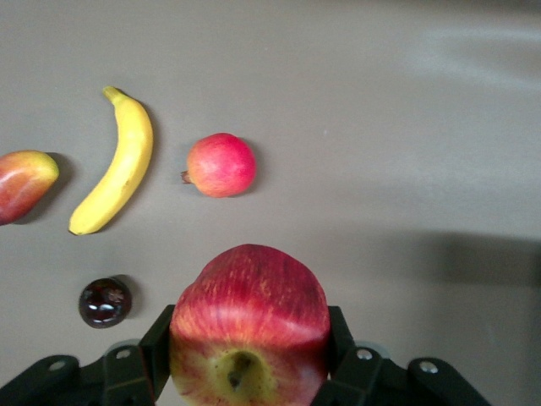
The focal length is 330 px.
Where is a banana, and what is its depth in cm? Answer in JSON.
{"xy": [114, 161], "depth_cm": 38.9}
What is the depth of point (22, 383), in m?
0.10
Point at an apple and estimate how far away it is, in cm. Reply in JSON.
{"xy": [249, 325], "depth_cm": 11.6}
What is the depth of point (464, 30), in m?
0.41
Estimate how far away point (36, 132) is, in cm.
42.5
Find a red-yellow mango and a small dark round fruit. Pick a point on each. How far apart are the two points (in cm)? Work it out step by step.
Red-yellow mango: pixel (24, 181), depth ≈ 38.3 cm
Small dark round fruit: pixel (106, 301), depth ≈ 39.2 cm
Difference in the image plane ≈ 17.1 cm
Depth difference = 39.2 - 38.3 = 0.9 cm
Total distance = √(difference in the image plane² + depth difference²) = √(17.1² + 0.9²) = 17.1 cm
